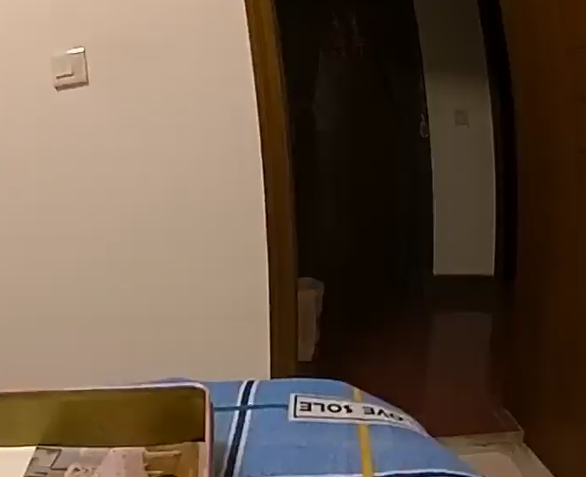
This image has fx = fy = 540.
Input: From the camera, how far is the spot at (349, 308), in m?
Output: 2.81m
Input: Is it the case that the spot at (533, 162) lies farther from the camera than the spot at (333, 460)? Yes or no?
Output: yes
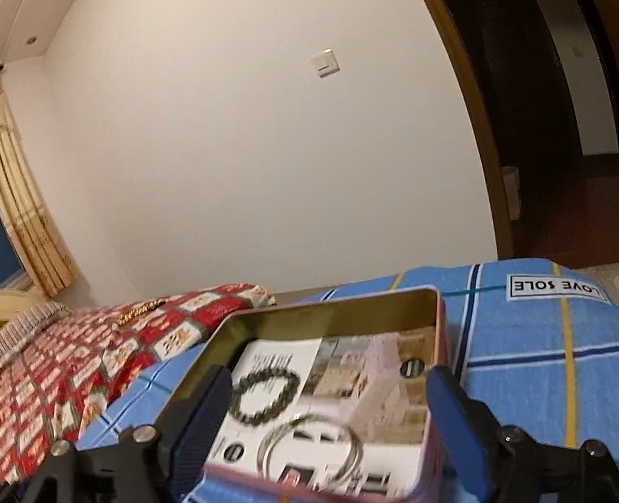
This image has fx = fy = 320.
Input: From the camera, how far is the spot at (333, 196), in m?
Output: 1.28m
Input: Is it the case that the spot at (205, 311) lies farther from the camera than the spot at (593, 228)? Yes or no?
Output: no
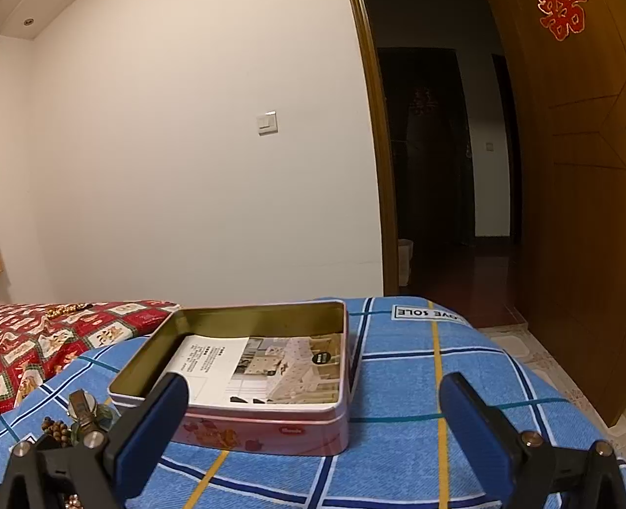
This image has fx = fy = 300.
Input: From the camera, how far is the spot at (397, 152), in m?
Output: 2.54m
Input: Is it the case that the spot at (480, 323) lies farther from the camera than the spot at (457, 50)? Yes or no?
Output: no
